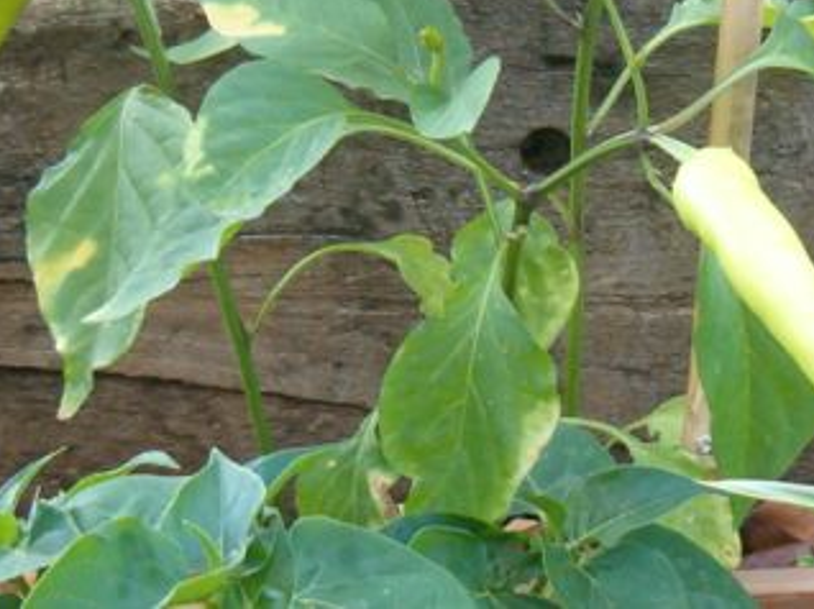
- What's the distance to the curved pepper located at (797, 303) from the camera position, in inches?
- Around 35.5 inches.
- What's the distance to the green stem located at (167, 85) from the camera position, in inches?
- Around 44.2 inches.
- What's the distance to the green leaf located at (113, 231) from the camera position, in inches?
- Around 41.9 inches.
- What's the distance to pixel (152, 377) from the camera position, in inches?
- Around 54.2 inches.
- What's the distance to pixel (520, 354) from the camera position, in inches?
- Around 40.2 inches.
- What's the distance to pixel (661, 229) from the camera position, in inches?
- Around 54.1 inches.
